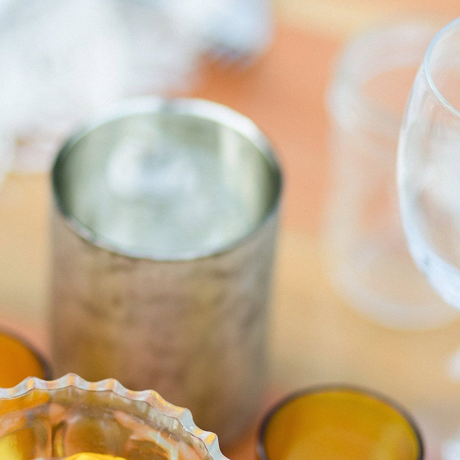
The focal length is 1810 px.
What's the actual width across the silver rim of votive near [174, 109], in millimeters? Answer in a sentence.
The silver rim of votive near [174, 109] is roughly 86 millimeters across.

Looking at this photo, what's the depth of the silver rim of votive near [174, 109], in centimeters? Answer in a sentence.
The depth of the silver rim of votive near [174, 109] is 70.1 centimeters.

